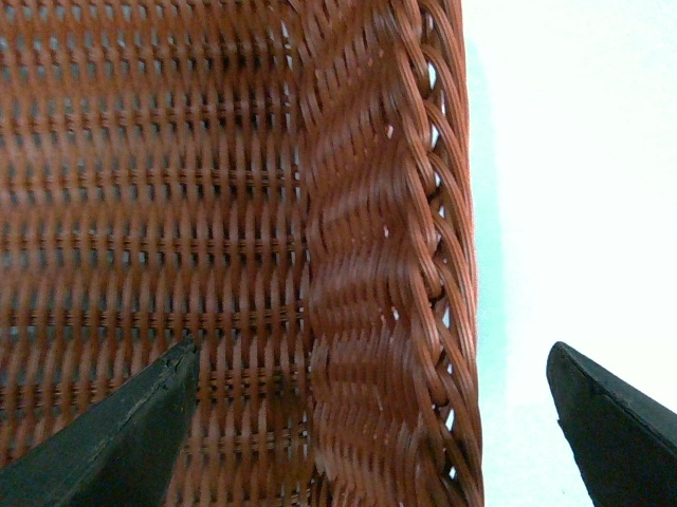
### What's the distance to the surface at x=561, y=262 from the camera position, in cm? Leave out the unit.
16.7

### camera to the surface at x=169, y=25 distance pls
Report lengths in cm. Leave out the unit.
15.5

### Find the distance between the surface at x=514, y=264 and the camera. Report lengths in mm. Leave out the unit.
165

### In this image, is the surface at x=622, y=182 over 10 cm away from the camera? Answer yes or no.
yes

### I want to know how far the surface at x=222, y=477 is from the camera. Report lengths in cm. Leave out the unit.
14.0

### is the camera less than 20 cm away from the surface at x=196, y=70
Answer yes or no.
yes

